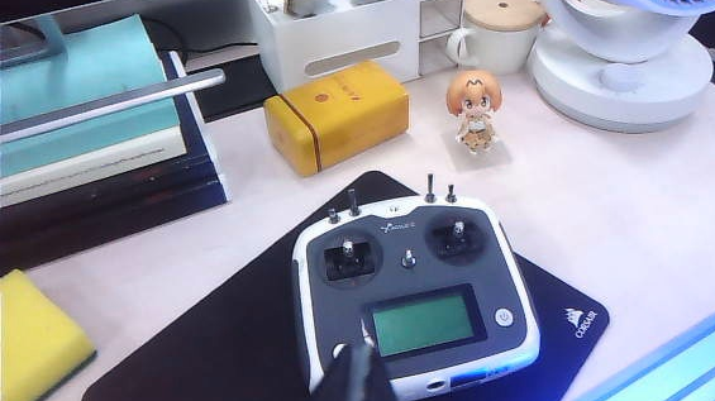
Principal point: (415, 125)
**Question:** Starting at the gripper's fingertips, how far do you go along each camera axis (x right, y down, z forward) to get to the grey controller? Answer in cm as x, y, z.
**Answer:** [0.6, 8.6, 33.6]

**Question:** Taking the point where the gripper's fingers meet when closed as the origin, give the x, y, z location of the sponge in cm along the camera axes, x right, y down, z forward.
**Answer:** [-26.7, 12.2, 32.5]

